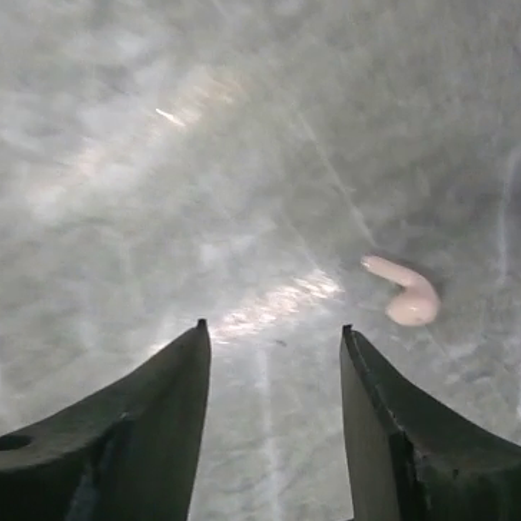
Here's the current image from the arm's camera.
### How much more forward travel do the fingers need to be level with the earbud? No need to be exact.
~4 cm

### Is the earbud further left than the gripper is?
no

